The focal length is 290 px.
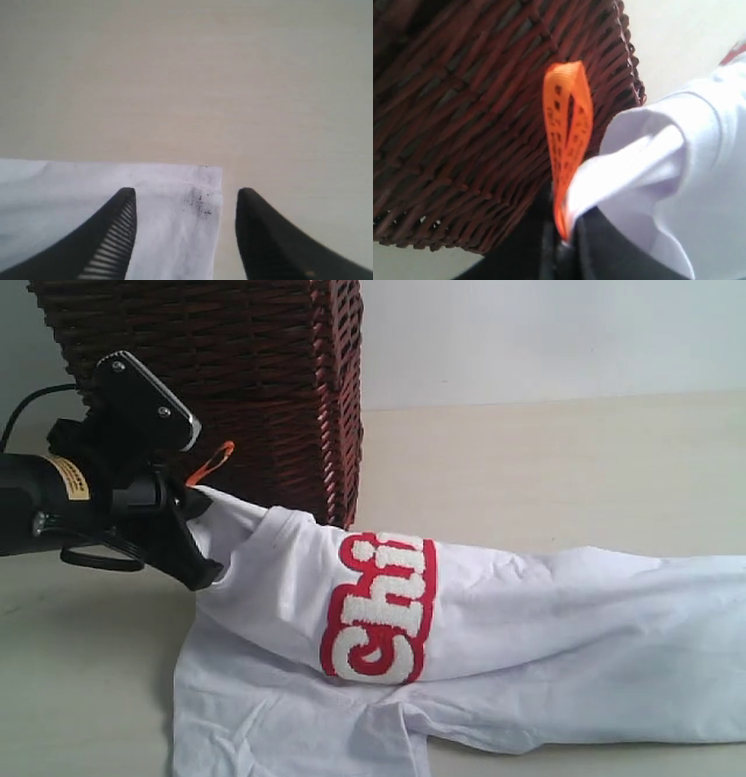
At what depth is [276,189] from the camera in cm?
24.8

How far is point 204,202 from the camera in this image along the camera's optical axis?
0.242 meters

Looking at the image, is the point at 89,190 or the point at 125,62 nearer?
the point at 89,190

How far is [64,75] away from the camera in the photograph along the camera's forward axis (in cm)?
33.5

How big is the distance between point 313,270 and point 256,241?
0.031 meters

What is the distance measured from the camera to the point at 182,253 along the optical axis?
0.221 meters

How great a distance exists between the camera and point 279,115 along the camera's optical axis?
0.294m

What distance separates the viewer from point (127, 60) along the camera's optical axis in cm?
34.7

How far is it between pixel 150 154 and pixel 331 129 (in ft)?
0.583

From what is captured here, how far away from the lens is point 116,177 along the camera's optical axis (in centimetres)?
25.9

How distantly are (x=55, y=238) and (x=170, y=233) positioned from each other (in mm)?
91

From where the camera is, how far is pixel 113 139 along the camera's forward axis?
28.3 cm

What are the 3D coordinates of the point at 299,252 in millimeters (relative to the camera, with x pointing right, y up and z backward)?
(29, -31, -73)

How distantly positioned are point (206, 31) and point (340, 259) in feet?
1.122

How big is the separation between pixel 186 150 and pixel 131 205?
16.8cm

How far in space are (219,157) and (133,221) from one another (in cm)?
16.6

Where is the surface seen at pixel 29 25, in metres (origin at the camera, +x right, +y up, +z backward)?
(-0.210, 0.139, -0.391)

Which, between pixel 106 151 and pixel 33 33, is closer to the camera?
pixel 106 151

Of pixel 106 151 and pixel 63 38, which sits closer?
pixel 106 151

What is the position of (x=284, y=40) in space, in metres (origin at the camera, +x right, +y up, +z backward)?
(0.122, 0.110, -0.359)

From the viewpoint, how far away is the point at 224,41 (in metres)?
0.361
